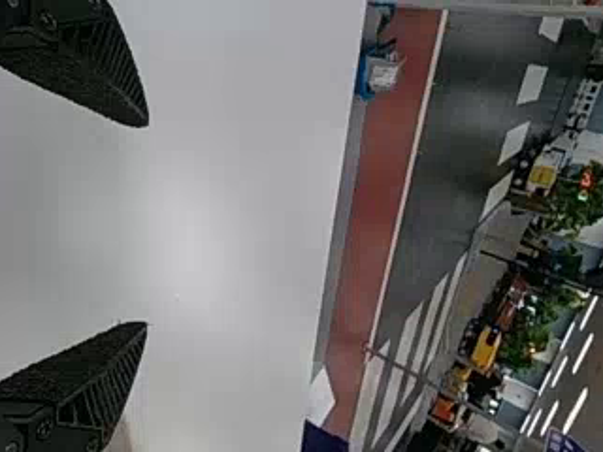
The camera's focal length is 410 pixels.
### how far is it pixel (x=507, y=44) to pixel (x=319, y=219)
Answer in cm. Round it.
The distance is about 482 centimetres.

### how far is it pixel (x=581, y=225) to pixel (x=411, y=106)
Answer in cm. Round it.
The distance is about 739 centimetres.

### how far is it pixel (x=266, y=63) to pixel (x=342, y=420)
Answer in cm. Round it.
The distance is about 423 centimetres.

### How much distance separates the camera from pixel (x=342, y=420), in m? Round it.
Close to 4.04 metres.

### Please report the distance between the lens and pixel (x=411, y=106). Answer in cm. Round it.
It's roughly 288 centimetres from the lens.

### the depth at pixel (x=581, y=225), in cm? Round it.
The camera is 827 centimetres from pixel (x=581, y=225).

